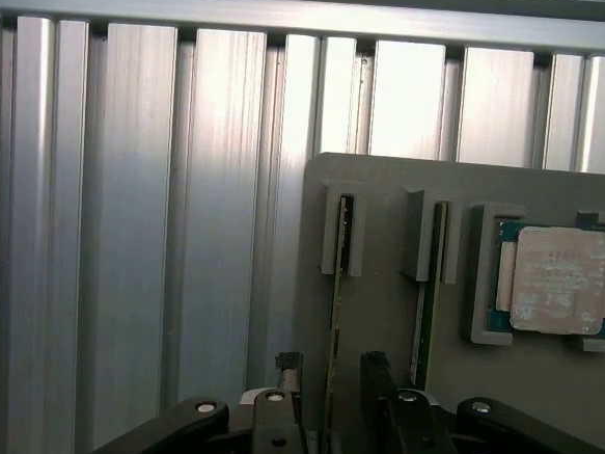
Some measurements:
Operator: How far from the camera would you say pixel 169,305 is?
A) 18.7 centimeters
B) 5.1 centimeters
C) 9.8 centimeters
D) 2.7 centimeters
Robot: A
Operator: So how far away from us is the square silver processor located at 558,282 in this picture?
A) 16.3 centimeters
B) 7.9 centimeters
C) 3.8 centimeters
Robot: A
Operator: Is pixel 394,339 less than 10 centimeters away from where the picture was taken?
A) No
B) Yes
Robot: A
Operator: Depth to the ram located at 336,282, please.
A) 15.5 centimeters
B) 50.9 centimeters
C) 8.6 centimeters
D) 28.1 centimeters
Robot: A
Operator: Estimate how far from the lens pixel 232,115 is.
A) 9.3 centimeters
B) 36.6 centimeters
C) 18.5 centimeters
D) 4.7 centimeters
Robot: C
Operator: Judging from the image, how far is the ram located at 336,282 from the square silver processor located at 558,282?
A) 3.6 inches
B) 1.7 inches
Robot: A
